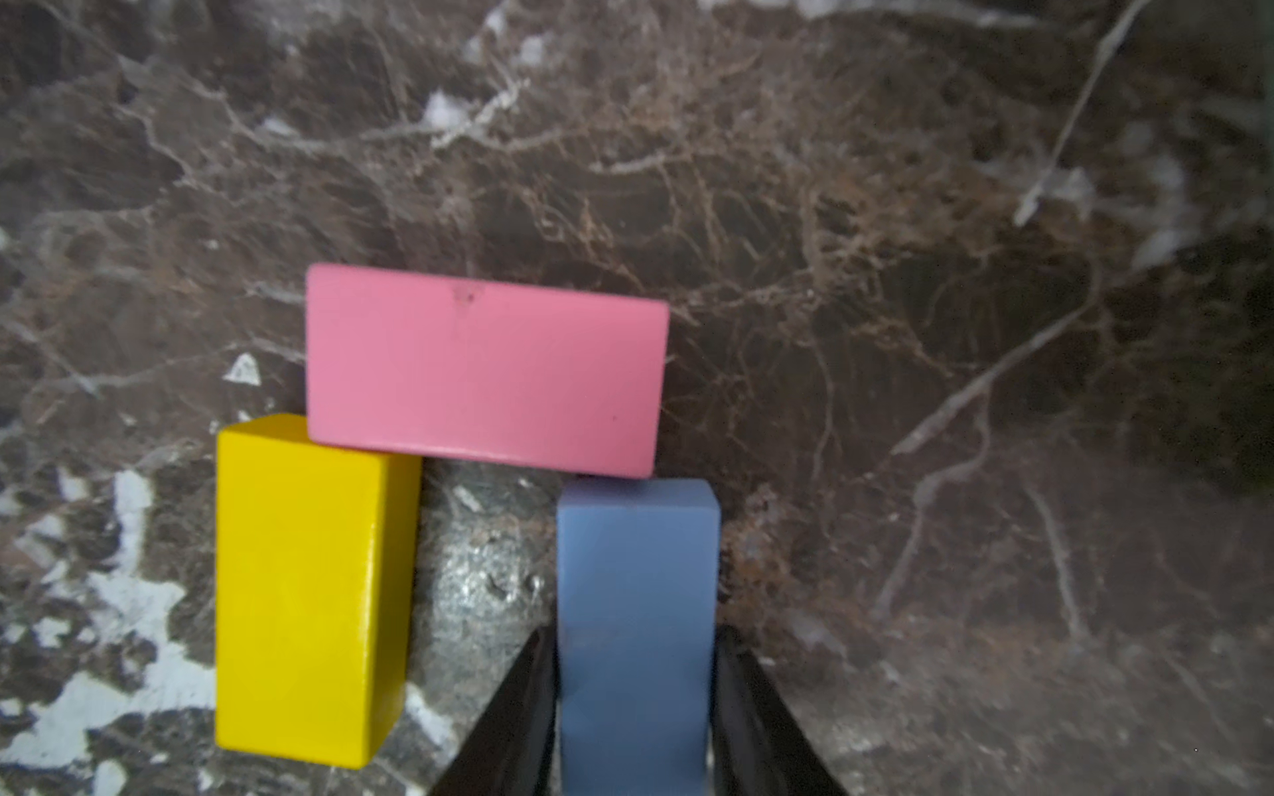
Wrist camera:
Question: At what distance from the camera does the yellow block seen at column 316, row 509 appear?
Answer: around 8 cm

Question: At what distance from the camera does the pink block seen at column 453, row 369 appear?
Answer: around 8 cm

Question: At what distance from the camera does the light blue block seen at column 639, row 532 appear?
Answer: around 8 cm

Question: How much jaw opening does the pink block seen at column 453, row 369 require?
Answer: around 3 cm

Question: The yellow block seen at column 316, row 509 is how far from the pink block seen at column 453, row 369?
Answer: around 3 cm

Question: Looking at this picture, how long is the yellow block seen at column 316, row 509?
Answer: around 6 cm

